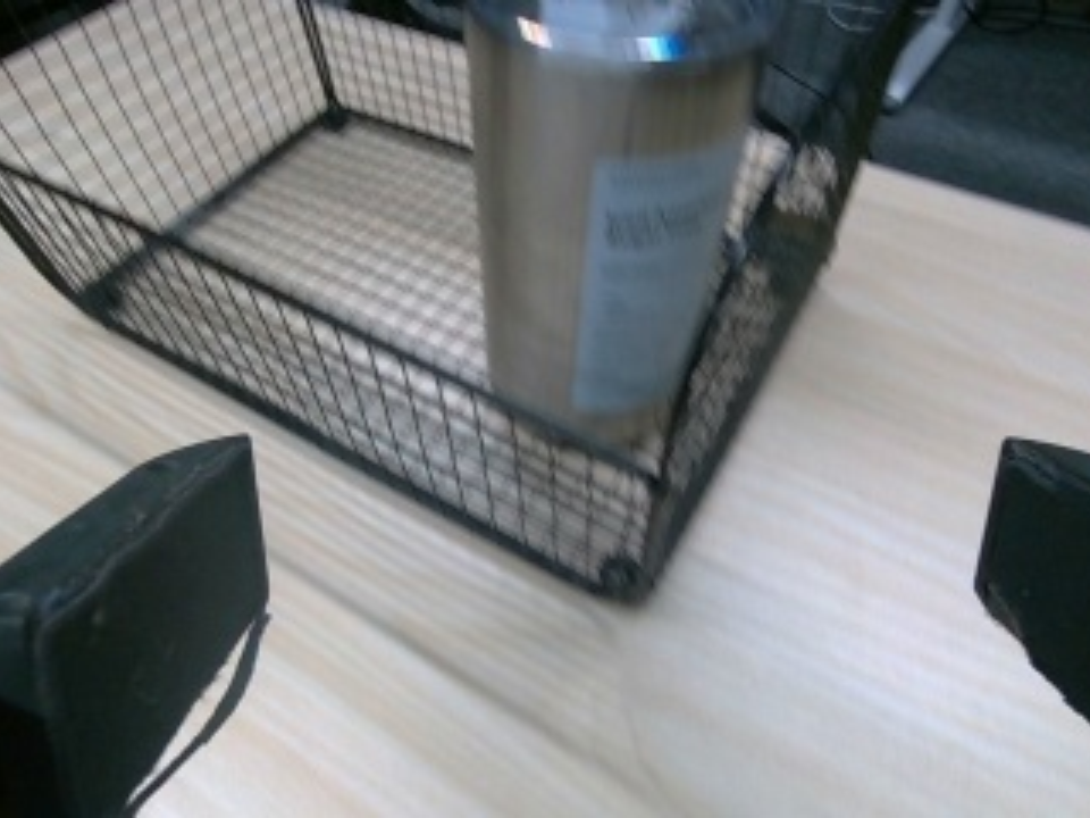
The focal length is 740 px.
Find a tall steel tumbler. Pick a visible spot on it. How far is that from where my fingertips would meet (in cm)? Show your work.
Where the fingertips would meet: at (612, 451), depth ≈ 11.2 cm
Tall steel tumbler: at (611, 80), depth ≈ 18.3 cm
Forward = object depth − fingertip depth = 18.3 − 11.2 = 7.1 cm
Right of the fingertips ≈ 0.5 cm
Down from the fingertips ≈ -8.8 cm
Total distance = √(forward² + right² + down²) = √(7.1² + 0.5² + (-8.8)²) = 11.3 cm
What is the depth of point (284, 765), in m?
0.25
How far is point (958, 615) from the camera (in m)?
0.27
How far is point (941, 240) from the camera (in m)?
0.39
